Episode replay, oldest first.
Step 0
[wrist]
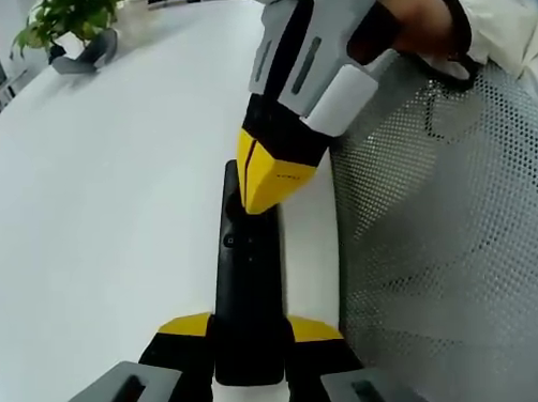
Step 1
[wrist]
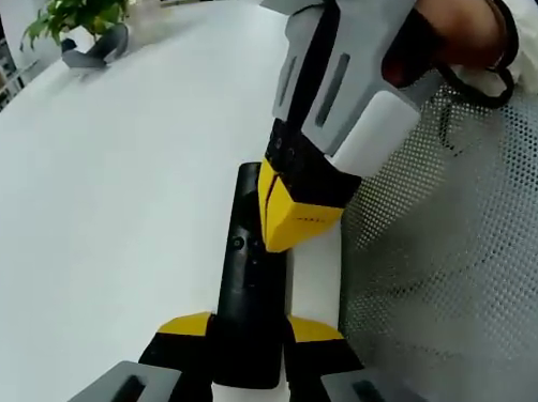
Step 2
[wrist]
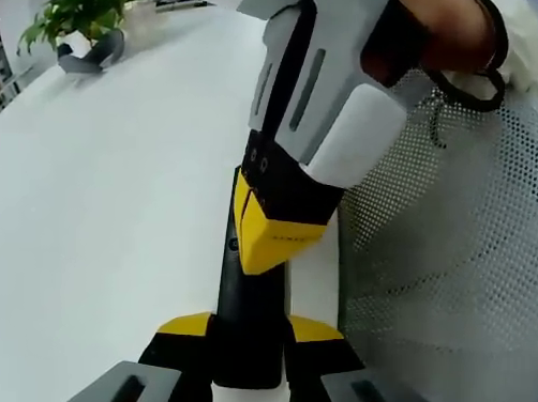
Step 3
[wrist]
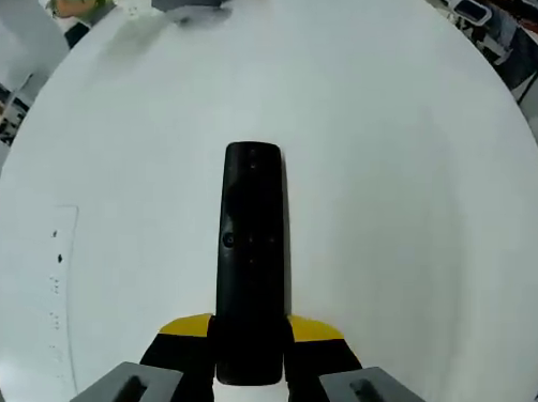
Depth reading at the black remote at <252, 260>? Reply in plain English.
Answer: 119mm.
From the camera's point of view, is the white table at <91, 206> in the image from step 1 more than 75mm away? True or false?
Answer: true
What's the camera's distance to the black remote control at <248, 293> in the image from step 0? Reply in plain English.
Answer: Its depth is about 123mm.
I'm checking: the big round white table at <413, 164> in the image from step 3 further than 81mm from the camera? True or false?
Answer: true
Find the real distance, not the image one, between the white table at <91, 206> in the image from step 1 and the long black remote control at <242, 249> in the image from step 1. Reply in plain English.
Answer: Somewhere around 145mm.
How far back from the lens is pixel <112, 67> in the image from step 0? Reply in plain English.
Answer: The camera is 332mm from pixel <112, 67> in the image from step 0.
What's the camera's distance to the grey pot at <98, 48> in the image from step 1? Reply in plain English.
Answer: The camera is 322mm from the grey pot at <98, 48> in the image from step 1.
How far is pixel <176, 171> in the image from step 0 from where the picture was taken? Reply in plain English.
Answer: Estimated at 181mm.
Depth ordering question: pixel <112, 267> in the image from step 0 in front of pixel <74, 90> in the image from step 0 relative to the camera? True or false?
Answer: true
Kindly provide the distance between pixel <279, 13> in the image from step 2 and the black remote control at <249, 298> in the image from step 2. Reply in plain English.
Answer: Looks like 144mm.
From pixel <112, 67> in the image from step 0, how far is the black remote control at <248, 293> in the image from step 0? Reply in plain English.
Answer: About 509mm apart.
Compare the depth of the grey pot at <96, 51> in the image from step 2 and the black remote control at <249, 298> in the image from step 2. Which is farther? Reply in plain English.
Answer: Probably the grey pot.
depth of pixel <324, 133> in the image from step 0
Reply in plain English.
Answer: Estimated at 84mm.
